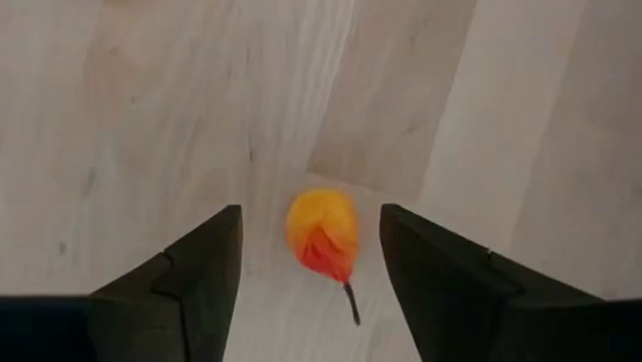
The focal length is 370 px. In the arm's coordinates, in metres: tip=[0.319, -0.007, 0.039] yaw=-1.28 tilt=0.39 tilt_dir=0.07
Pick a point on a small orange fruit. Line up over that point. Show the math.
Small orange fruit: at (323, 232)
Spot straight below the gripper: (298, 207)
Offset right in the image ≈ 0.007 m
Offset up in the image ≈ -0.007 m
Image right, in the arm's axes = (cos(yaw), sin(yaw)) = (cos(-1.28), sin(-1.28)) = (0.287, -0.958)
Image up, in the arm's axes = (-sin(yaw), cos(yaw)) = (0.958, 0.287)
Move = offset right * image right + offset up * image up = 0.007 * (0.287, -0.958) + (-0.007) * (0.958, 0.287) = (-0.005, -0.009) m
Target = tip + move = (0.319, -0.007) + (-0.005, -0.009) = (0.314, -0.016) m
Length of the move = sqrt((-0.005)^2 + (-0.009)^2) = 0.010 m
Lined up before the move (within 0.02 m)? 0.010 < 0.02, so yes
